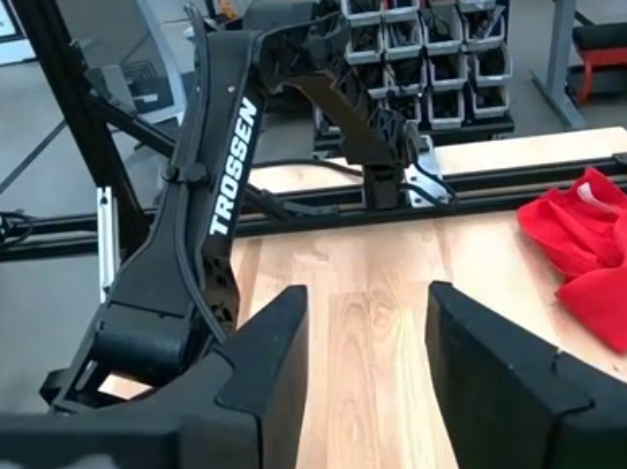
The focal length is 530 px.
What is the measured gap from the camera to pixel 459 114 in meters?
2.377

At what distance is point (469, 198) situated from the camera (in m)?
0.709

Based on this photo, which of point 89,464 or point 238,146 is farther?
point 238,146

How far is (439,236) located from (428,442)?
28.8 cm

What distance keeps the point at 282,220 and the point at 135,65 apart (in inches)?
76.83

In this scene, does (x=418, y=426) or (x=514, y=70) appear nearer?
(x=418, y=426)

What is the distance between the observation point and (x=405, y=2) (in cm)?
219.9

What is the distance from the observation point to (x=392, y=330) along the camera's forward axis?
571 mm

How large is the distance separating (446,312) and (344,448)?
1.392 ft

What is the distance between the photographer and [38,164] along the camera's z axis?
310.0cm

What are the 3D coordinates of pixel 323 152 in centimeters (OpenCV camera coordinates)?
(4.6, -38.7, 247.1)

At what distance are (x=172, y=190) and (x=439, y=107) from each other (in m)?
2.254

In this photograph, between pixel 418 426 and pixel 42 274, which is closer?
pixel 418 426

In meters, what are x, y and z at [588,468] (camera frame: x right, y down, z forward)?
(0.027, 0.023, 0.052)

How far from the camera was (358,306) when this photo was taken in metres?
0.606

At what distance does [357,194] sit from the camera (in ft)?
2.487

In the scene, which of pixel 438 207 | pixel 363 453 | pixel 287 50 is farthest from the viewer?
pixel 438 207

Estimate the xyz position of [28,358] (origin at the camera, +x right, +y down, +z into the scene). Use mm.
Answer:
(-984, 427, 1814)

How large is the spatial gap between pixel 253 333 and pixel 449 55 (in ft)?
7.804

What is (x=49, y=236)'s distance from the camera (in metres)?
0.802

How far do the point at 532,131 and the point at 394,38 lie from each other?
0.796 m

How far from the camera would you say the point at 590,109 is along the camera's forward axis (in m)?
2.543

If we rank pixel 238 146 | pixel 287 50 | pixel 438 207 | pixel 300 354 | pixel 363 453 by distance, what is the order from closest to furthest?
1. pixel 300 354
2. pixel 238 146
3. pixel 287 50
4. pixel 363 453
5. pixel 438 207
